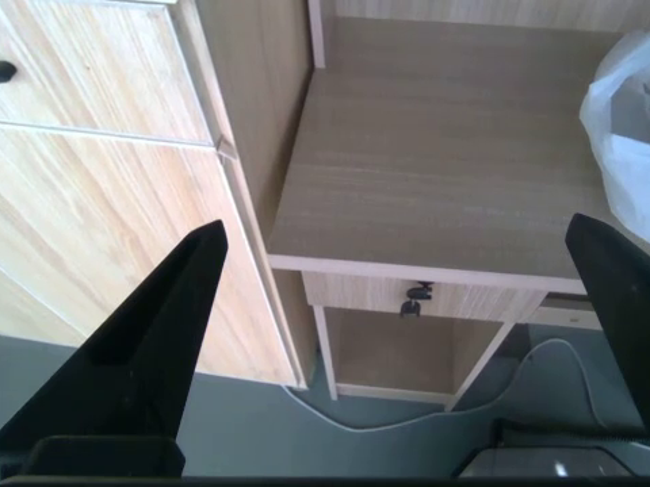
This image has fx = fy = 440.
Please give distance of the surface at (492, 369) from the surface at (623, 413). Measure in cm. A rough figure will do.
32 cm.
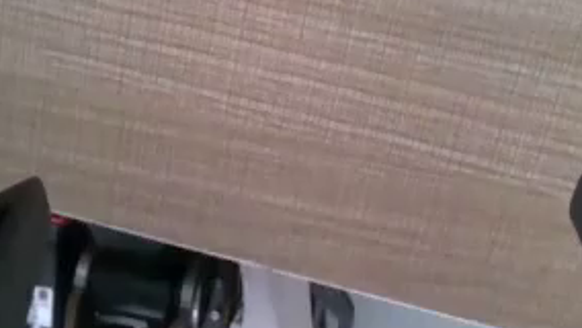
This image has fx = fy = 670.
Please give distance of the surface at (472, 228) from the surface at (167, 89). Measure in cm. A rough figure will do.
13 cm.
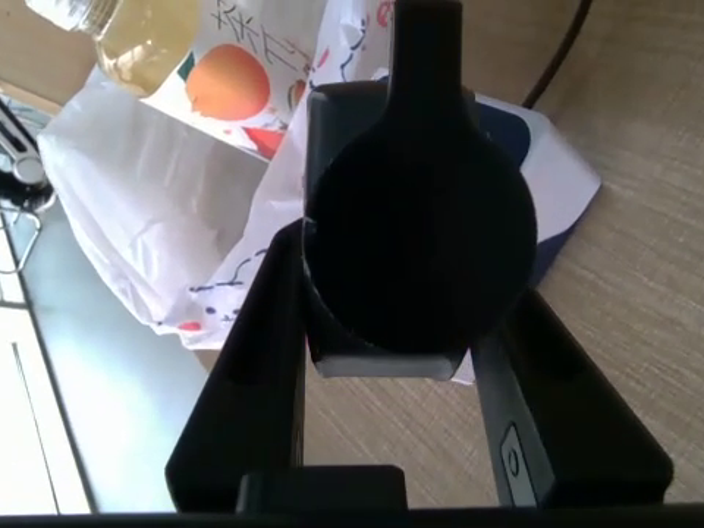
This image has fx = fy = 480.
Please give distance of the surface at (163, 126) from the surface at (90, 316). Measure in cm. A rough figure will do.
209 cm.
